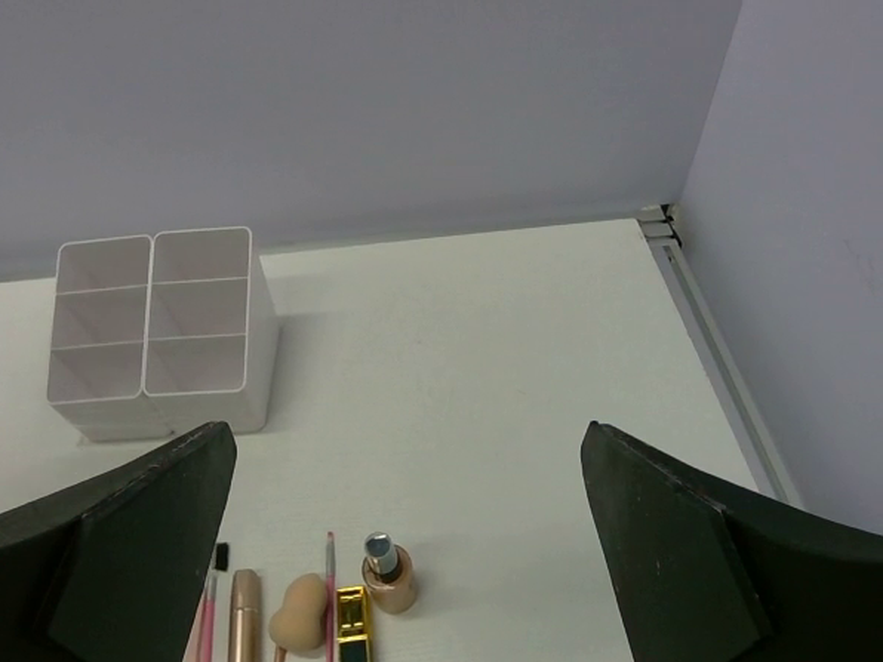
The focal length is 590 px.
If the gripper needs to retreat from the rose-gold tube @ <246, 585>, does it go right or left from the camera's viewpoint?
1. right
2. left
1.
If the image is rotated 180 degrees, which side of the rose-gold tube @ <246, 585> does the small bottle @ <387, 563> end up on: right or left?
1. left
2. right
1.
